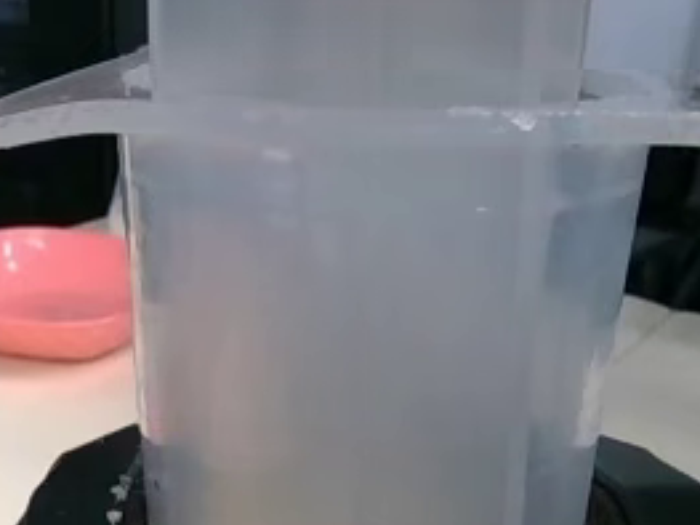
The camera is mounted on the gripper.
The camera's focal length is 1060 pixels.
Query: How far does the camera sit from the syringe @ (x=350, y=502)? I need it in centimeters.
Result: 7 cm.
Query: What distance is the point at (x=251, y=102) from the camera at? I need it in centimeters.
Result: 7 cm.
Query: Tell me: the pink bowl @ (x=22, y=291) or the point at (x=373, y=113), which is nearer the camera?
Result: The point at (x=373, y=113).
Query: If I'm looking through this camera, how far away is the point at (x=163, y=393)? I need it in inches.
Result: 3 in.
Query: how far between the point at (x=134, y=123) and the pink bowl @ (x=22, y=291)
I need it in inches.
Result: 23 in.
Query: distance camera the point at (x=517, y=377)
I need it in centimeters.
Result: 7 cm.
